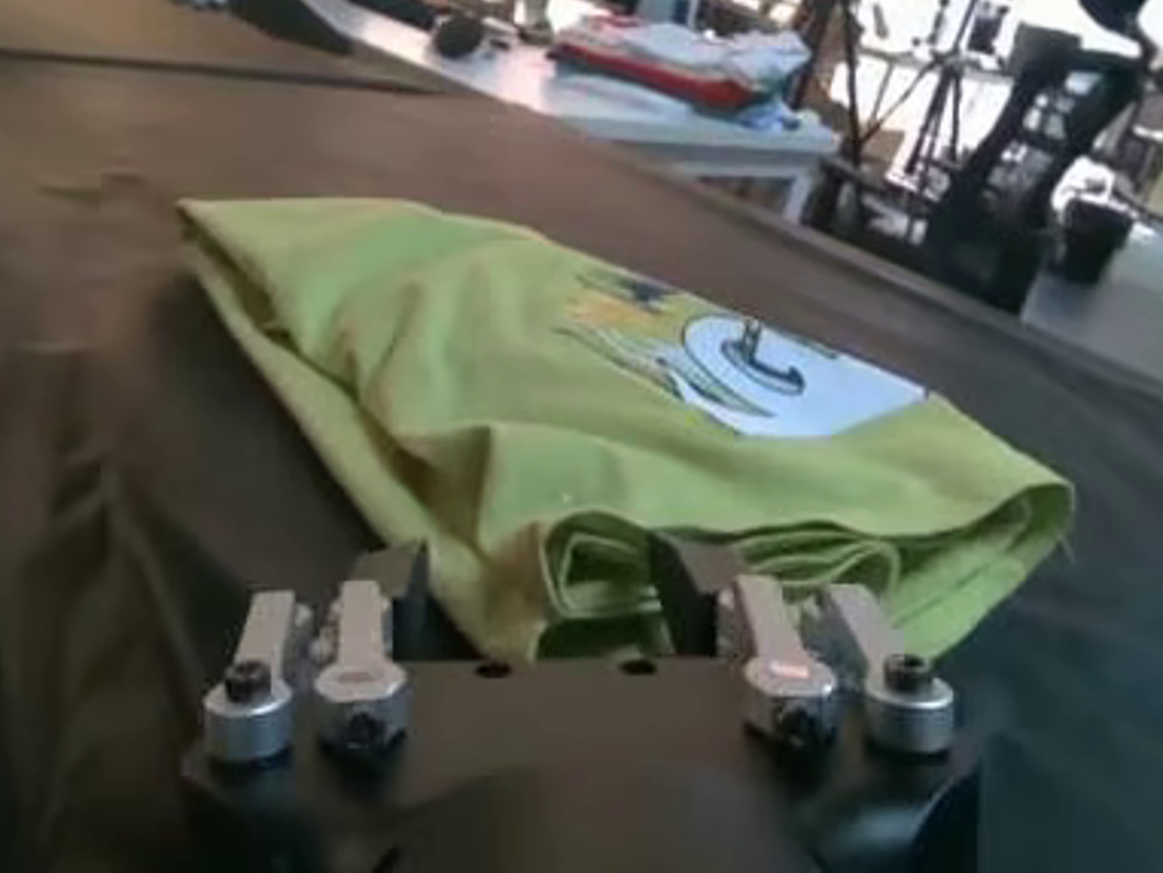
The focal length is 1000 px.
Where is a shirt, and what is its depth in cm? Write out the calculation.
Position in the image: (583, 412)
Edges: (231, 335), (975, 624)
Size in the image = sqrt((975 - 231)^2 + (624 - 335)^2) = 798 px
Physical size: about 24.6 cm
Depth = focal length * physical size / size in the image = 1000 * 24.6 / 798 = 30.8 cm
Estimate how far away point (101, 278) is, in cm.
38.8
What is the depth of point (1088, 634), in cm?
31.0
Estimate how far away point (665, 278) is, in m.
0.558
